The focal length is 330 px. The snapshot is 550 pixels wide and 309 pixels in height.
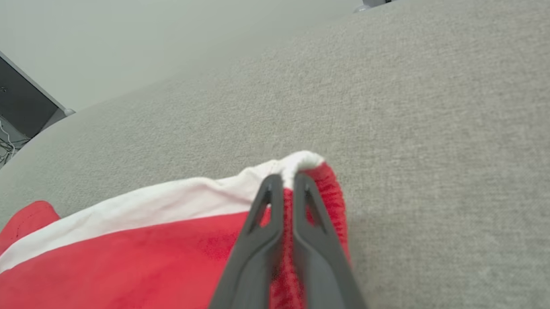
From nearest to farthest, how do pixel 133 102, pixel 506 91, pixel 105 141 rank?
1. pixel 506 91
2. pixel 105 141
3. pixel 133 102

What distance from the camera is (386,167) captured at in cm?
15.8

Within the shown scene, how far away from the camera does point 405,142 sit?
163 mm

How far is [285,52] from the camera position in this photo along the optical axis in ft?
1.055

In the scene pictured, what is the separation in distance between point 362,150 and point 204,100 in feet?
0.619

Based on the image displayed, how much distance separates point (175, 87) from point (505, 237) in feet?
1.180

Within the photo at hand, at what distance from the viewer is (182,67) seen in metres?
0.785

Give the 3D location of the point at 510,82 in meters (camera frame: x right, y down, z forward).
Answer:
(0.119, -0.036, 0.160)

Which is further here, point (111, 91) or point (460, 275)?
point (111, 91)

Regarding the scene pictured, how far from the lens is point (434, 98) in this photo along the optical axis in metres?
0.176

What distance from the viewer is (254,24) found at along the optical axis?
2.157ft

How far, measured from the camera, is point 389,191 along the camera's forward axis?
0.486 ft

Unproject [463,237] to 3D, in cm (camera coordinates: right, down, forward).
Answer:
(7.1, 3.1, 12.0)

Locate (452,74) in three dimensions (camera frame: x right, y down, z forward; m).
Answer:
(0.100, -0.046, 0.183)

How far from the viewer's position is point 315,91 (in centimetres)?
23.4

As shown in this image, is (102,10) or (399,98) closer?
(399,98)

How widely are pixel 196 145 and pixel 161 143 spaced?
0.049 meters

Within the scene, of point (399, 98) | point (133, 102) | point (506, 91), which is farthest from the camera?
point (133, 102)

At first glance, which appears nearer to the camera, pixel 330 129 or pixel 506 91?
pixel 506 91

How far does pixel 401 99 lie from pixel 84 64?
35.65 inches

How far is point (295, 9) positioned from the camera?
2.006ft

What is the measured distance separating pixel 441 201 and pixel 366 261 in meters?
0.041

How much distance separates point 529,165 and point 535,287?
0.166 feet
